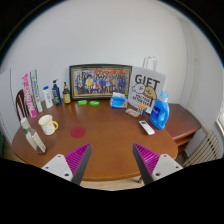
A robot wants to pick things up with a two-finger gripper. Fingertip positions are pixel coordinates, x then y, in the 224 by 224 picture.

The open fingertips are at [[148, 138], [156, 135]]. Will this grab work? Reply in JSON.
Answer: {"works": false, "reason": "misses"}

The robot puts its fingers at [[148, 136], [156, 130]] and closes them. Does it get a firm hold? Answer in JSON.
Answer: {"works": false, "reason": "off_balance"}

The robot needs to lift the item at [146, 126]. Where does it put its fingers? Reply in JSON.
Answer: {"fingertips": [[140, 129], [151, 126]]}

